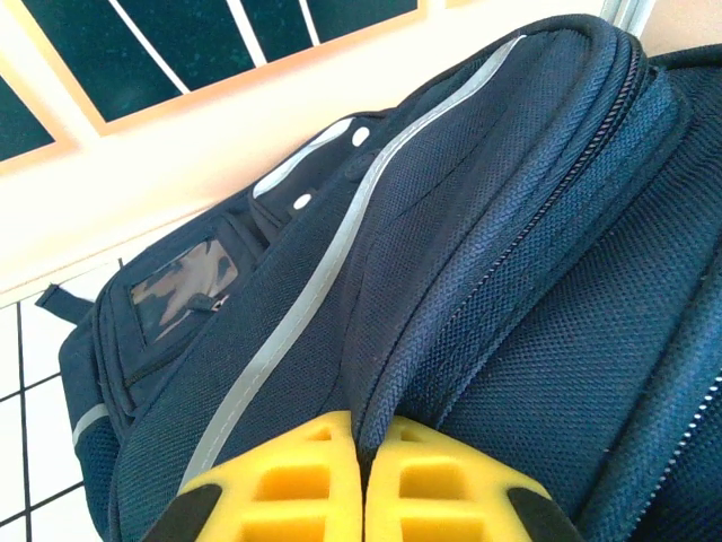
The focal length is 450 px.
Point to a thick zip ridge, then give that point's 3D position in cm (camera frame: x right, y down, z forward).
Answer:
(508,237), at (2.8, -0.7, 8.4)

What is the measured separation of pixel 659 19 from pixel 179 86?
0.534 meters

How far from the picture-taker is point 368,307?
9.9 centimetres

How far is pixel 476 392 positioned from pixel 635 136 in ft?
0.202

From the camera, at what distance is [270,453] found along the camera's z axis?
0.242 ft

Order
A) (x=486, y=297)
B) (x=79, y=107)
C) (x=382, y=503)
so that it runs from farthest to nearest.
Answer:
1. (x=79, y=107)
2. (x=486, y=297)
3. (x=382, y=503)

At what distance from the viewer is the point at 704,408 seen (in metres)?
0.073

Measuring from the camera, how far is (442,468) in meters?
0.071

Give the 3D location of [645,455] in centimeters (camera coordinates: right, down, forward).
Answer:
(4.8, 3.0, 7.3)

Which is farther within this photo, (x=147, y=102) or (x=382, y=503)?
(x=147, y=102)

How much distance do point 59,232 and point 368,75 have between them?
34.1cm

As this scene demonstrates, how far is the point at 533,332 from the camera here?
0.087m

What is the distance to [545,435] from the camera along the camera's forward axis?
79mm

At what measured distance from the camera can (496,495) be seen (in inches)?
2.43

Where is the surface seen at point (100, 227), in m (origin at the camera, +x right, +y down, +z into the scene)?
(-0.257, -0.046, 0.442)

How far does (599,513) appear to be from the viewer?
0.244 feet

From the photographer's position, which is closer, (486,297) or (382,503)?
(382,503)

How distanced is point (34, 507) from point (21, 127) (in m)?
0.289
